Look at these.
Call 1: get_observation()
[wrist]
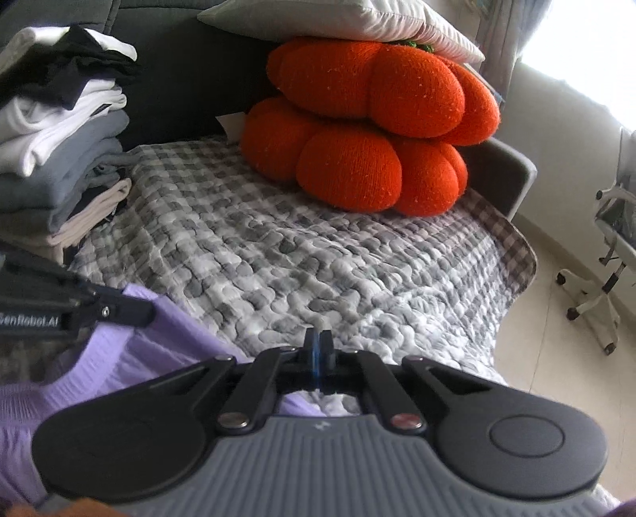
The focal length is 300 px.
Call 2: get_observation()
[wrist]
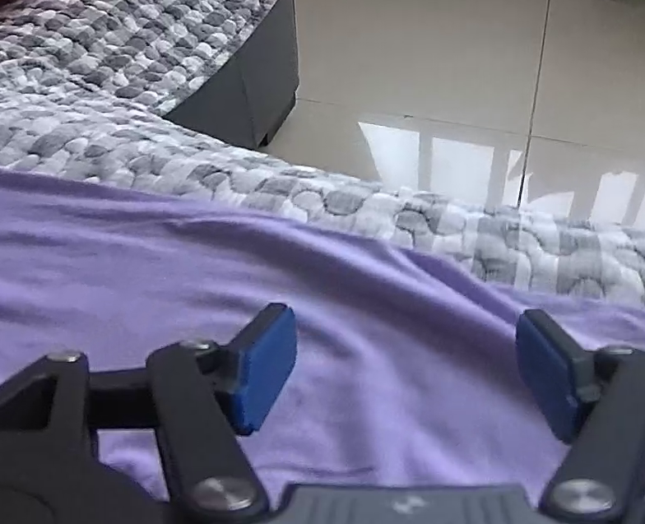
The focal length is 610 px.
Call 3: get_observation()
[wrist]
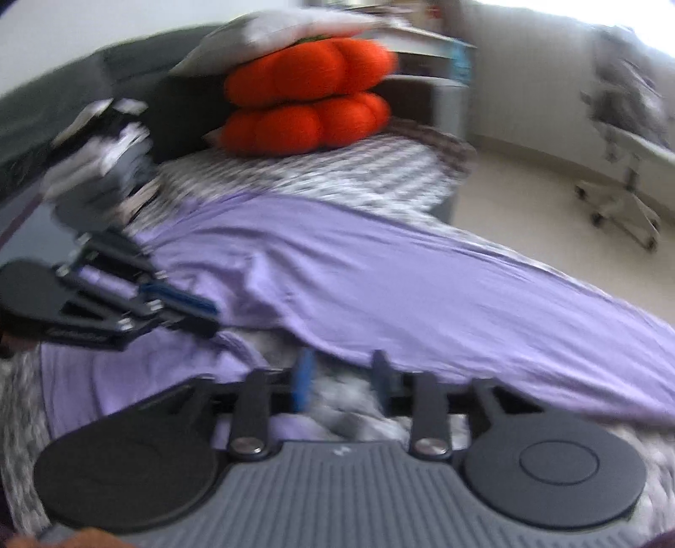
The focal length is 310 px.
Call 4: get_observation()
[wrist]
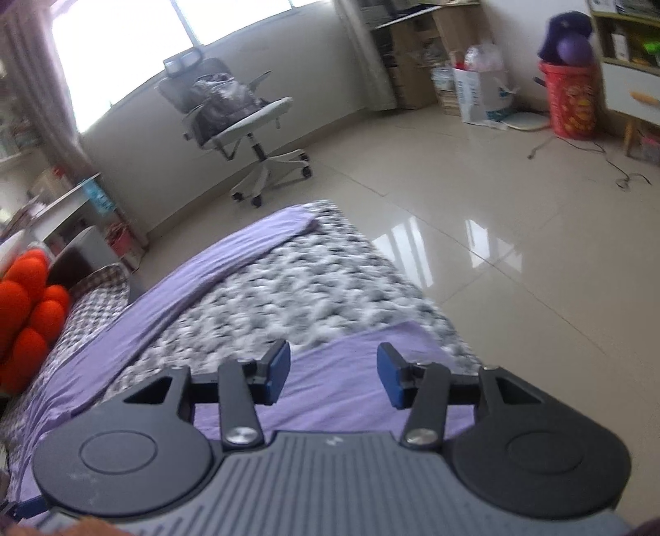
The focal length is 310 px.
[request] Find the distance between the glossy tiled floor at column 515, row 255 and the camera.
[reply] around 71.5 centimetres
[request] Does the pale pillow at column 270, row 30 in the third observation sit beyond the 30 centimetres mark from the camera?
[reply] yes
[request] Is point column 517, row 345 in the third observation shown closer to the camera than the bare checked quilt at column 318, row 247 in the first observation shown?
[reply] yes
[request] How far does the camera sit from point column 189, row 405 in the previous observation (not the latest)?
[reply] around 7.1 centimetres
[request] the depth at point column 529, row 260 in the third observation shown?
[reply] around 25.9 centimetres
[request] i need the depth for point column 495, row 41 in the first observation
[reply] around 119.0 centimetres
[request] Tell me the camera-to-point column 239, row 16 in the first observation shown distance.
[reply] around 33.6 centimetres
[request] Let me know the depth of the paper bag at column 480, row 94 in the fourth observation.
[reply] around 126.0 centimetres
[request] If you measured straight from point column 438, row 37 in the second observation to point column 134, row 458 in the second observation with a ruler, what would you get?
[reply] around 112.7 centimetres
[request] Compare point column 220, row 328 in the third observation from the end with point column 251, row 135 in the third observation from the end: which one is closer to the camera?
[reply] point column 220, row 328 in the third observation from the end
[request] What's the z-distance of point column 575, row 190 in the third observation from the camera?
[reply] around 136.7 centimetres
